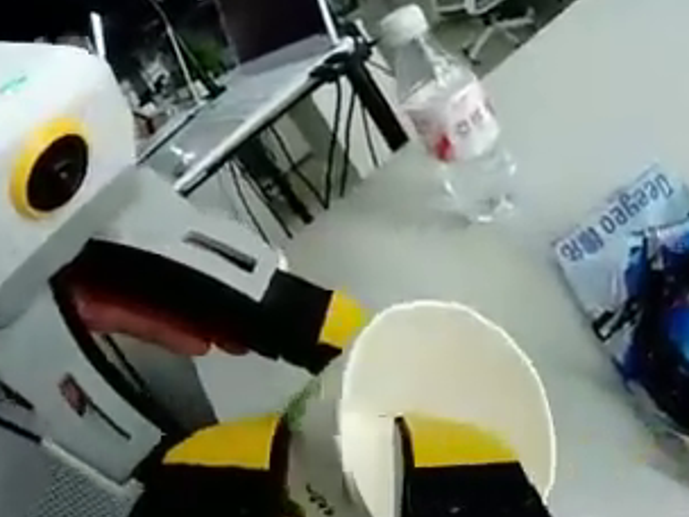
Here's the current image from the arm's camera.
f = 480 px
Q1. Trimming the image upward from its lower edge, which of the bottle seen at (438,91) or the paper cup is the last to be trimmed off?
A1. The bottle

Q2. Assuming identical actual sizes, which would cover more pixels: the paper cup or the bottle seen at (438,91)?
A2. The paper cup

